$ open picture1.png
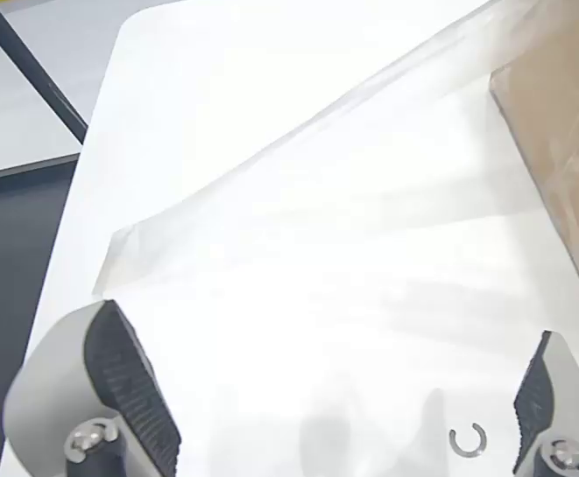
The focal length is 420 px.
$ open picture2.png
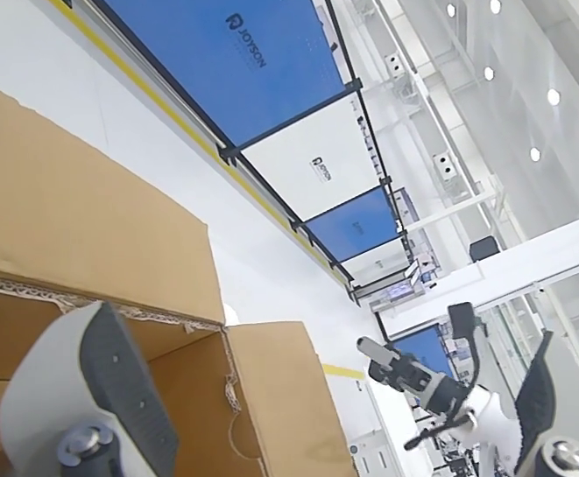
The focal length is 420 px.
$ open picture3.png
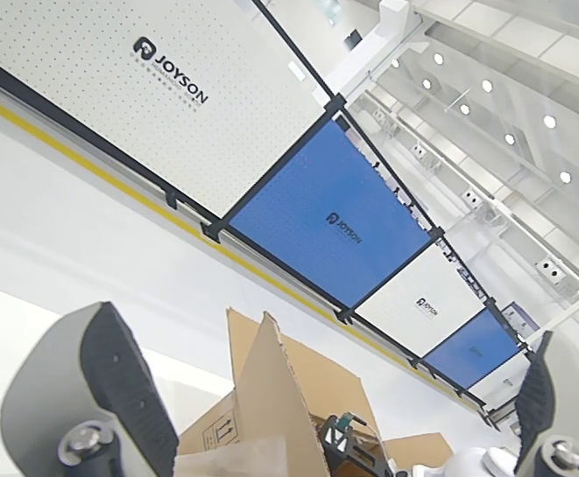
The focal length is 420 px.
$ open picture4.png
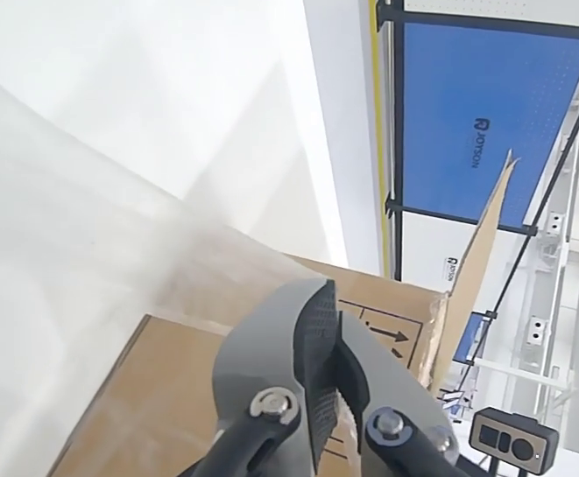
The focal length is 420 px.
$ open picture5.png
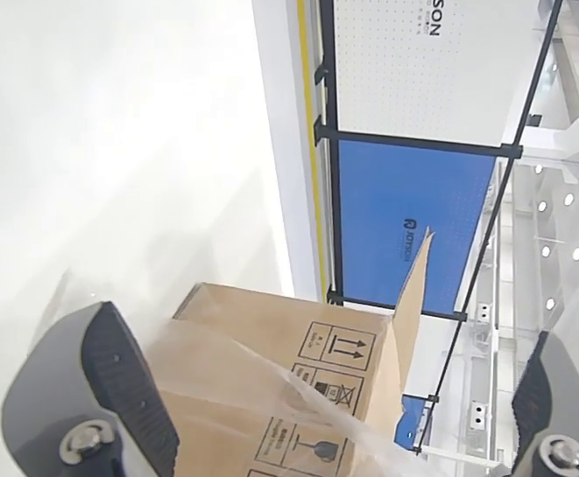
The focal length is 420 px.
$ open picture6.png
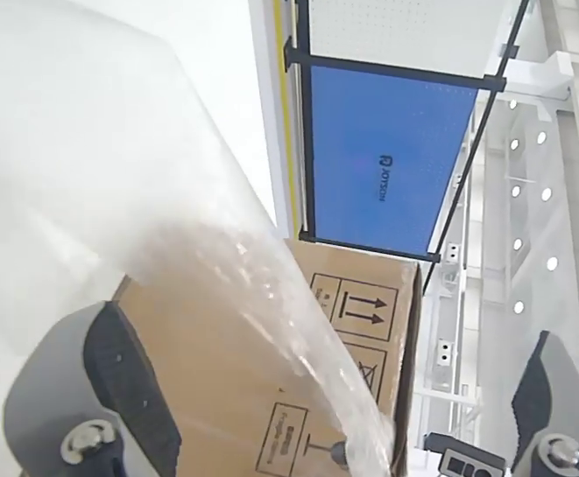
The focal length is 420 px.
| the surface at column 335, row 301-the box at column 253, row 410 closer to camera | the box at column 253, row 410 |
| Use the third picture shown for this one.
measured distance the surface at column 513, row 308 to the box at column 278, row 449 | 6758 millimetres |
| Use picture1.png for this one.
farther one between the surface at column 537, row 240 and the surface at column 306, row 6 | the surface at column 306, row 6 |
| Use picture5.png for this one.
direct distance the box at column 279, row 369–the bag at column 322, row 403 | 41 millimetres |
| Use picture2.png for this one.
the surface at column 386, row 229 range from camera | 4858 millimetres |
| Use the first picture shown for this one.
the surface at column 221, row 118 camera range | 377 millimetres |
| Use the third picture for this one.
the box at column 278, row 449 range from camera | 310 millimetres |
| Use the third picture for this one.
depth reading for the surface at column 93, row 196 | 2117 millimetres |
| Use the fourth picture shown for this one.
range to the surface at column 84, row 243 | 209 millimetres |
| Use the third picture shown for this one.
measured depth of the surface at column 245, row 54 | 2332 millimetres |
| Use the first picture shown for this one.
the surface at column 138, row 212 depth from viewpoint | 334 millimetres |
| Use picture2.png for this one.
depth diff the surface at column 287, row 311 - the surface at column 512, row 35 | -2867 millimetres |
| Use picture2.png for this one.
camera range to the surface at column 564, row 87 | 5552 millimetres |
